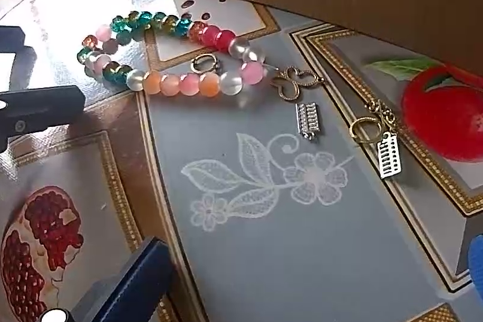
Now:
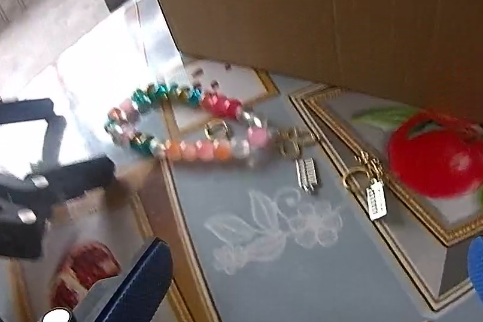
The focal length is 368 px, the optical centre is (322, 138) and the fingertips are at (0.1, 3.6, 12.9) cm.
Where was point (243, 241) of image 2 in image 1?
[227, 192]
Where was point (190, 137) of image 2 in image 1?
[173, 70]
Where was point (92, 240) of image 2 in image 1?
[51, 185]
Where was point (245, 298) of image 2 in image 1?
[226, 262]
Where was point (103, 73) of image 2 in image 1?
[82, 6]
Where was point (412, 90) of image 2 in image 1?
[430, 42]
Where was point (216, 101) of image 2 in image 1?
[206, 32]
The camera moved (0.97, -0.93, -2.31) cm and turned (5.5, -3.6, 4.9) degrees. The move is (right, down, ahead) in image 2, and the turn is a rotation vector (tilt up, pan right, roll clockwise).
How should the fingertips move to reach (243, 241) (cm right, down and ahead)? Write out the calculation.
Same point in image 1: (227, 192)
Lens distortion: too large to triangulate
Depth by eye ≈ 14.1 cm
Right of the camera ≈ -3.2 cm
Down from the camera ≈ 4.1 cm
From the fingertips = (right, down, depth) - fingertips = (-3.2, 4.1, 14.1) - (0.1, 3.6, 12.9) = (-3.3, 0.5, 1.2) cm
Would the fingertips close on that exact spot? maybe
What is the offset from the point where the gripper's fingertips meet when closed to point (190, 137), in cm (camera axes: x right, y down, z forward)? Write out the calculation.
Same point in image 1: (173, 70)
Lens distortion: too large to triangulate
Depth by eye ≈ 18.0 cm
Right of the camera ≈ -6.7 cm
Down from the camera ≈ 0.0 cm
From the fingertips = (right, down, depth) - fingertips = (-6.7, 0.0, 18.0) - (0.1, 3.6, 12.9) = (-6.8, -3.6, 5.1) cm
Would the fingertips close on that exact spot? no
